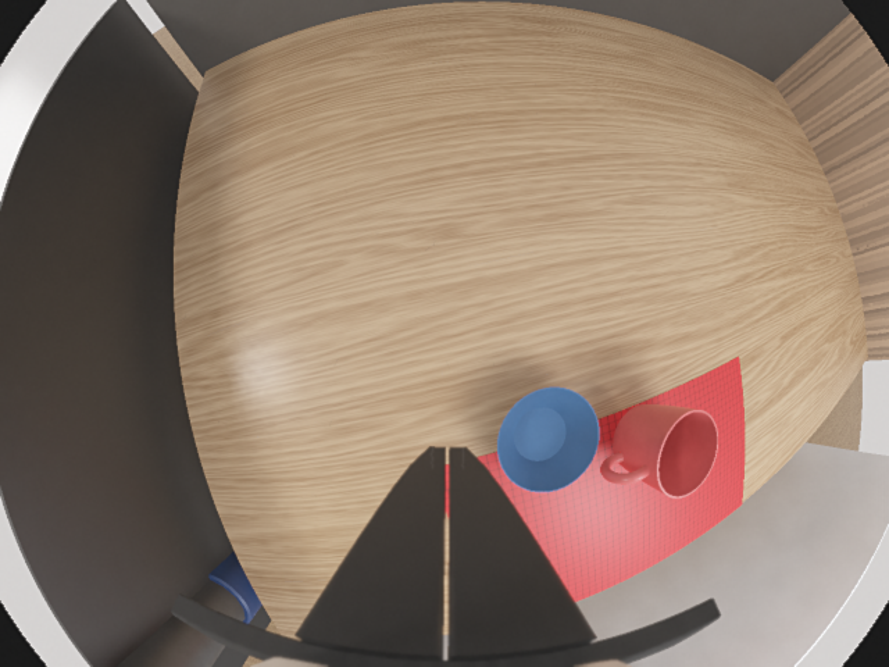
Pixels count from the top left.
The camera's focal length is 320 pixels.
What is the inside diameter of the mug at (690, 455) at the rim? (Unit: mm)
76
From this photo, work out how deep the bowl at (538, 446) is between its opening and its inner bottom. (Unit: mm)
28
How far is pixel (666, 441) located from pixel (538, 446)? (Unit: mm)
157
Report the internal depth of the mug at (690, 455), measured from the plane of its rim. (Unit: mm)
78
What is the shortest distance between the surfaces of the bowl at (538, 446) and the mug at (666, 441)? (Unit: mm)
15
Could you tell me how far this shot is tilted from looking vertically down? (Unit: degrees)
5
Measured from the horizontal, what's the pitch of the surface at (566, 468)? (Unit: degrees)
55
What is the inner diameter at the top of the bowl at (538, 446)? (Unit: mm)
91
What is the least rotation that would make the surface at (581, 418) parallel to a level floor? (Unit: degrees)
55
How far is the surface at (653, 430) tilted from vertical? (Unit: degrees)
1
